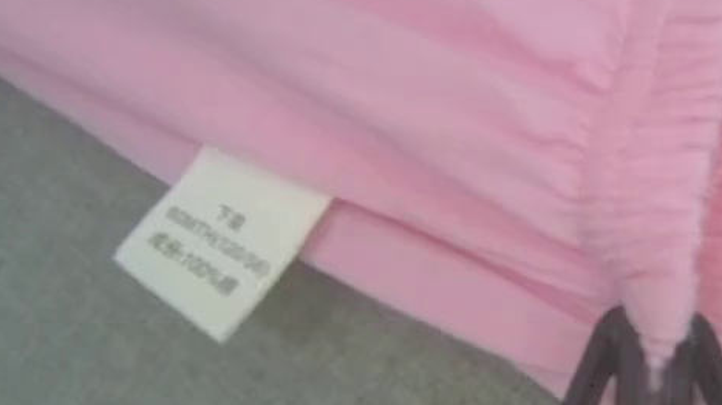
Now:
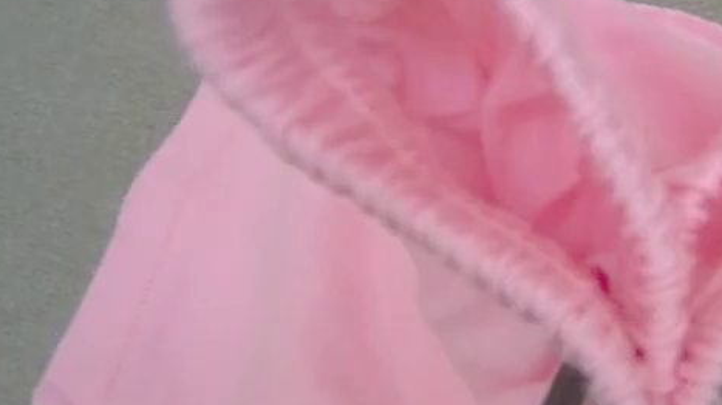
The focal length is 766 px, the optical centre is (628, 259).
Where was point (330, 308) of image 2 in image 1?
out of view
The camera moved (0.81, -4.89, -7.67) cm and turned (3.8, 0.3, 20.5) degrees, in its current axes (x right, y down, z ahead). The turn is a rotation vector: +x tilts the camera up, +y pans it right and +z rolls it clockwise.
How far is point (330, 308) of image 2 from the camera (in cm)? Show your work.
Match in image 1: out of view, so can't triangulate
Estimated depth: about 21.5 cm
